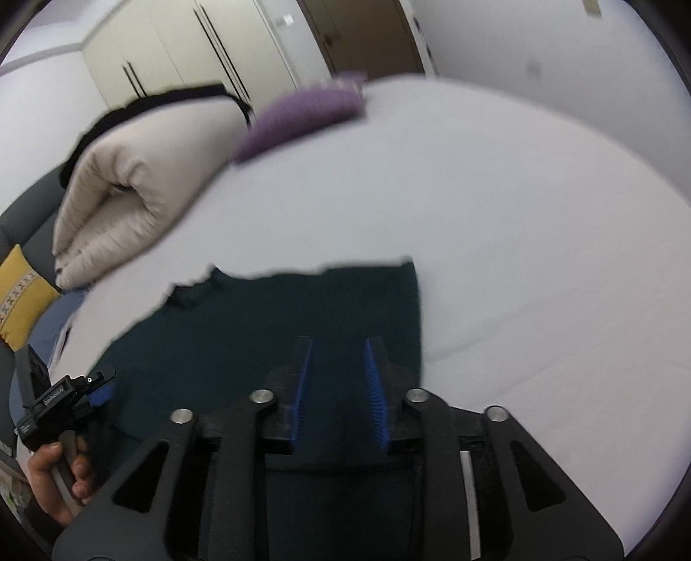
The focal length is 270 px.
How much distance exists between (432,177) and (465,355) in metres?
0.226

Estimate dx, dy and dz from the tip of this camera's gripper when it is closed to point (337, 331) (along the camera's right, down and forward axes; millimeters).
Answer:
(-3, 2, 69)

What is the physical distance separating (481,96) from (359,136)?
12.81 inches

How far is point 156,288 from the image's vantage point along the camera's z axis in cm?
39.6

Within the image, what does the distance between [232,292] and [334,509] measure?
23.4cm

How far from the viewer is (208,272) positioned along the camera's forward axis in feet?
1.071

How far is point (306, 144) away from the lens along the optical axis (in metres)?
0.589

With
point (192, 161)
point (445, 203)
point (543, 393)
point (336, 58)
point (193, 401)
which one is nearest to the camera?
point (543, 393)

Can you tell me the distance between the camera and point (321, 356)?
0.189m

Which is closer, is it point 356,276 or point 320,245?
point 356,276

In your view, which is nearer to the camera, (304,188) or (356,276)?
(356,276)

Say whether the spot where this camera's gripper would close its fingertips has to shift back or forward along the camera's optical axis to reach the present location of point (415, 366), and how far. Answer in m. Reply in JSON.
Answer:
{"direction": "forward", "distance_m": 0.029}

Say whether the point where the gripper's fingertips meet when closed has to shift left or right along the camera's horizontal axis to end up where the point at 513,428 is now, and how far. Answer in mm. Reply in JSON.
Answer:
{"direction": "right", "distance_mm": 51}

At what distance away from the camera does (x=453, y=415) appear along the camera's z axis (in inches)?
2.75

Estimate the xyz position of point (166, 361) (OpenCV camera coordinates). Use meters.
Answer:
(-0.193, 0.091, 0.243)

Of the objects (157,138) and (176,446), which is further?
(157,138)

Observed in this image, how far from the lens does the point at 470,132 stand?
0.343m

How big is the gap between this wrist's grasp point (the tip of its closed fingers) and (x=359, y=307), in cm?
7.9

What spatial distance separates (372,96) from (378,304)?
893 millimetres

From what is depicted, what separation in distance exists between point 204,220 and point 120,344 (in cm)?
30.9

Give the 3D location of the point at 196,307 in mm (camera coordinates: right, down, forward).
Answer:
(-169, 33, 285)

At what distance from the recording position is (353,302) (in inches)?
8.30

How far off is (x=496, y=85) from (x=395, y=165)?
147.4 cm

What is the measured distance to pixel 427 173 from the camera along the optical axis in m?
0.305

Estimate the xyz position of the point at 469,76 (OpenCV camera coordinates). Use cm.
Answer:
(89.0, -139.5, 126.7)

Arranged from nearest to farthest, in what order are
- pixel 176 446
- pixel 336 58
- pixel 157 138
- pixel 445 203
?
pixel 176 446 → pixel 445 203 → pixel 157 138 → pixel 336 58

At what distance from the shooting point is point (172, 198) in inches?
20.97
